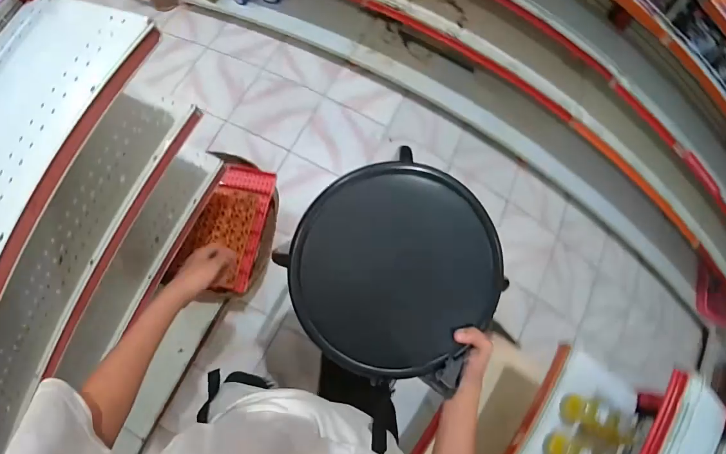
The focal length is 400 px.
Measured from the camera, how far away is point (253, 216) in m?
1.122

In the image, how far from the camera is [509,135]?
1.677 meters

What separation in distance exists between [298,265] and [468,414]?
319mm

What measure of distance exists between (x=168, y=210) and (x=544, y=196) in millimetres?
1524

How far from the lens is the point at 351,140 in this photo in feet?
5.081

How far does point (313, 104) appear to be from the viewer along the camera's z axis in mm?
1564

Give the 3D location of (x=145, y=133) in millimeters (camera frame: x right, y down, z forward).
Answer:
(-370, -173, 604)

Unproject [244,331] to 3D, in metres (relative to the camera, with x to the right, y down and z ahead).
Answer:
(-0.406, 0.364, 1.301)

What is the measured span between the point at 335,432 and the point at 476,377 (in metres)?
0.209

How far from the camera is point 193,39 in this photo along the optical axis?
151.0 cm

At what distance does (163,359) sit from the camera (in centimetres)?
103.0

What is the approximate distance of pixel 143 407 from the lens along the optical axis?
3.213ft

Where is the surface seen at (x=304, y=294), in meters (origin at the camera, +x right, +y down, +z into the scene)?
(-0.076, 0.089, 0.512)

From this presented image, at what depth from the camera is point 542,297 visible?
1614 mm

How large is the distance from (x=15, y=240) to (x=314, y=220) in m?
0.377

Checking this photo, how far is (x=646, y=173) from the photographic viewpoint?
4.212ft
